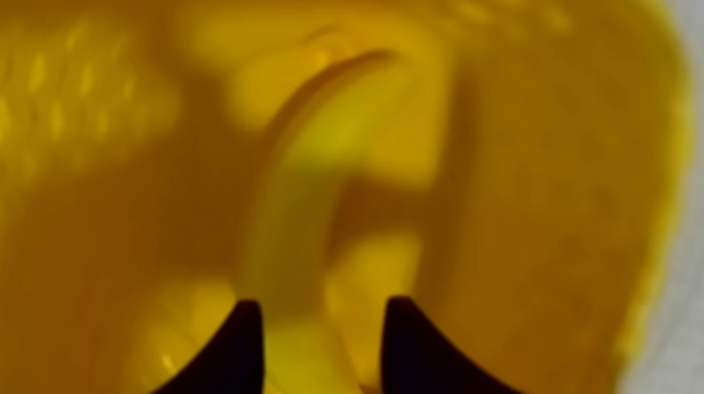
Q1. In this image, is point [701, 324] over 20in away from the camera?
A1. no

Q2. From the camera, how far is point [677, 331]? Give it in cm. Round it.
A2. 23cm

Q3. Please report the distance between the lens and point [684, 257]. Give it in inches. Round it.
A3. 9in

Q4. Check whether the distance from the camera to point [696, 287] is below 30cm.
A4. yes

